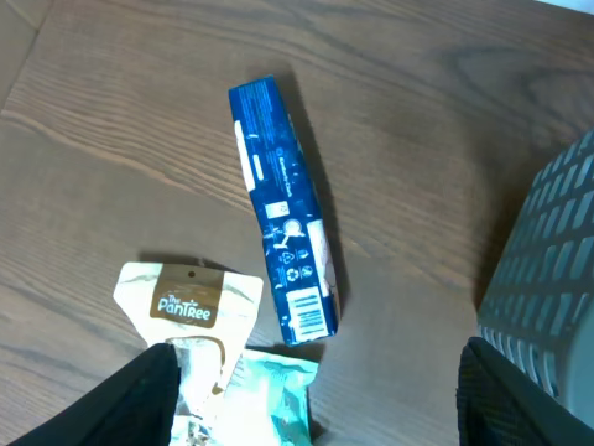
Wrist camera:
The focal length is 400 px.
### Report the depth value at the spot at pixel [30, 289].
47.9 cm.

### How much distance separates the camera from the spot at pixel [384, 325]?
44.0 cm.

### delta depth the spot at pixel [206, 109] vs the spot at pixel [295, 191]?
9.4 cm.

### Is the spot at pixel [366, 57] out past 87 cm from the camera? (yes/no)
No.

